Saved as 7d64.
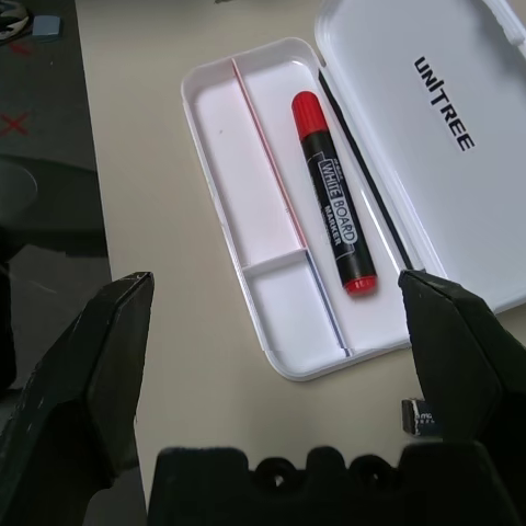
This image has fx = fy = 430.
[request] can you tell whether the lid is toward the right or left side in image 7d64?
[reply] Right
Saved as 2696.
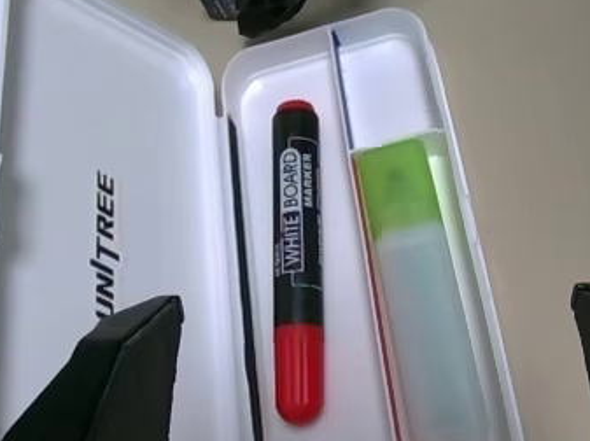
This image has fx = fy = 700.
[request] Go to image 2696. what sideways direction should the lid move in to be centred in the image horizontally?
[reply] Right
